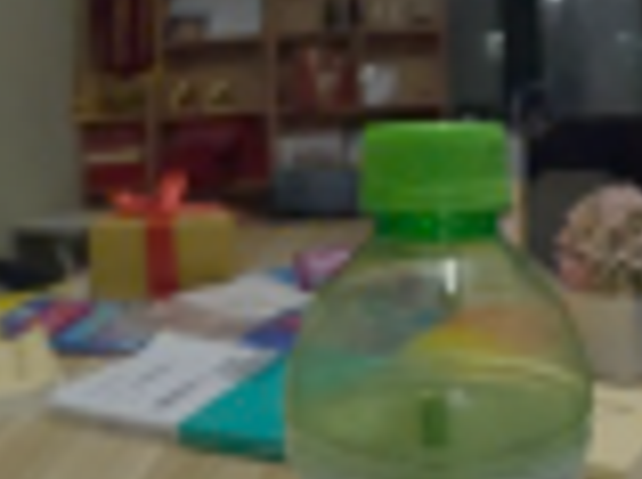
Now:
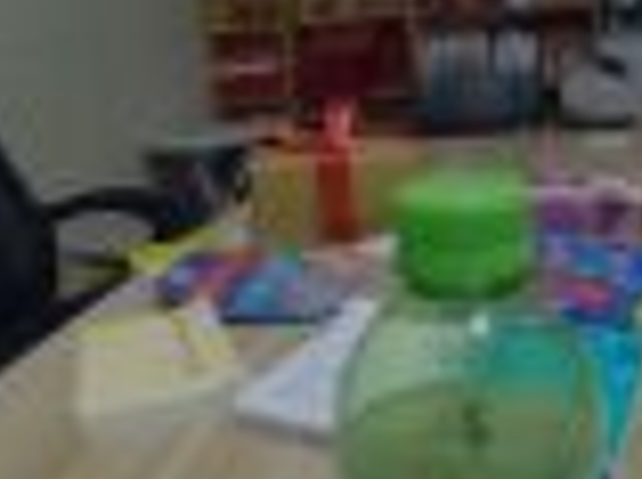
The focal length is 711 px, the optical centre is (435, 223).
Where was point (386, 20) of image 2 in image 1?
[246, 116]
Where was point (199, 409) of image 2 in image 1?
[22, 403]
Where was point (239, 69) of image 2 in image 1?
[105, 157]
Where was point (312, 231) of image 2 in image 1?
[140, 285]
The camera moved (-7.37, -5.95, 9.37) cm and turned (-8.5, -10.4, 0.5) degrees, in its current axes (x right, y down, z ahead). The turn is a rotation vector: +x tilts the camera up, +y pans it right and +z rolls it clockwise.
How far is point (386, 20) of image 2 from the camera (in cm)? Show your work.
Same point in image 1: (246, 116)
Lens distortion: too large to triangulate
Depth ≈ 311.0 cm
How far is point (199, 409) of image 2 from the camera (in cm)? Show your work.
Same point in image 1: (22, 403)
Lens distortion: too large to triangulate
Depth ≈ 47.2 cm
